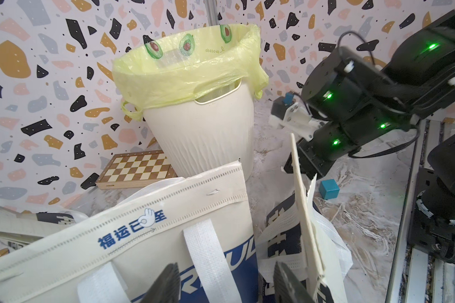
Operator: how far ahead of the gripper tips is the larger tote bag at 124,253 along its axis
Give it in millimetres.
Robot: Roughly 42 millimetres
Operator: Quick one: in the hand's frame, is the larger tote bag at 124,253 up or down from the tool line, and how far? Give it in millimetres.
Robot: 38 millimetres down
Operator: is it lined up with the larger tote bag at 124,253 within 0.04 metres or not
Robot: No
